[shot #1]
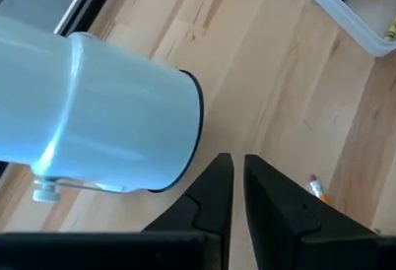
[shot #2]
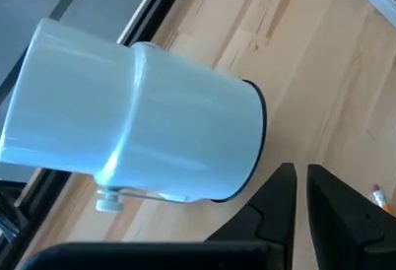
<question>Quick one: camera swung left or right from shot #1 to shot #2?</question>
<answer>left</answer>
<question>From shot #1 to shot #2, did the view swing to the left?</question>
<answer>yes</answer>
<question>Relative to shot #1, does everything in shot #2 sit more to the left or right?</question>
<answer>right</answer>
